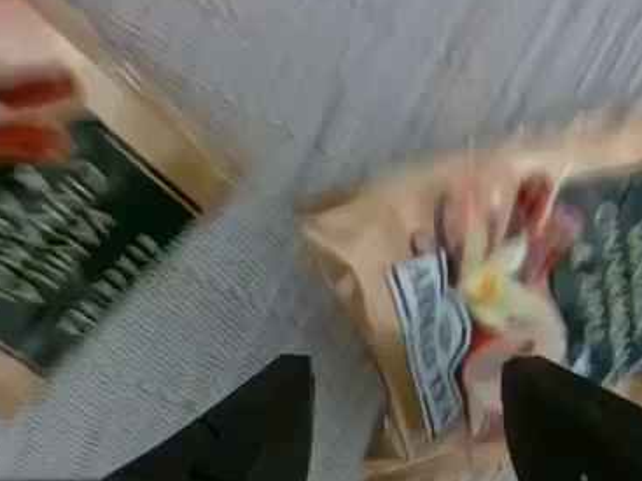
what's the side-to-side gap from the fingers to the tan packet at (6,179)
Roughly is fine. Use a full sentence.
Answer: Measured sideways from the fingers, the position of the tan packet at (6,179) is 7 cm left.
